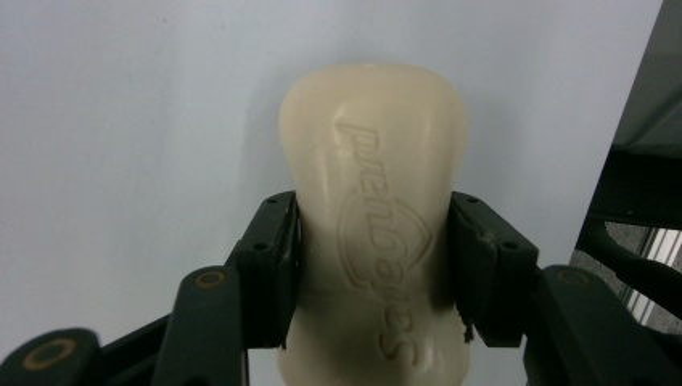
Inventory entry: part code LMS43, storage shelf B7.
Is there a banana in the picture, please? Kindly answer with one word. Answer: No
Please tell me the depth of the cream soap bar located at (373, 217) as seen from the camera. Answer: 80 mm
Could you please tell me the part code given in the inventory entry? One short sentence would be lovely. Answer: The part code is LMS43.
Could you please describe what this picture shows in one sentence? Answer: A black two-fingered gripper is holding a cream bar of soap with embossed lettering over a plain white surface.
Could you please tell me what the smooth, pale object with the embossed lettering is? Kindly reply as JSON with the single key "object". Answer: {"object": "bar of soap"}
